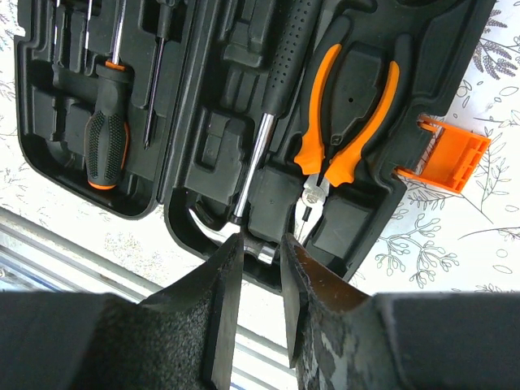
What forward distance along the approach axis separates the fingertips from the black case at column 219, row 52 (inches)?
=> 4.7 in
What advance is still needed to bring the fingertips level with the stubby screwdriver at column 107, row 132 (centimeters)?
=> 10.7 cm
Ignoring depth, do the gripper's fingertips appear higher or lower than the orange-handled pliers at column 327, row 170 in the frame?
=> lower
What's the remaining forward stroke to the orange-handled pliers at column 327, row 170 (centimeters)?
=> 6.1 cm
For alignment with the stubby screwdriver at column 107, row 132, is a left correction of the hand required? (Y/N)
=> Y
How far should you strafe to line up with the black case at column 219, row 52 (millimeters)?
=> left by 27 mm
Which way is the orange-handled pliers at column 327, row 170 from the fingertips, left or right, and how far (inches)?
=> right by 1.6 in
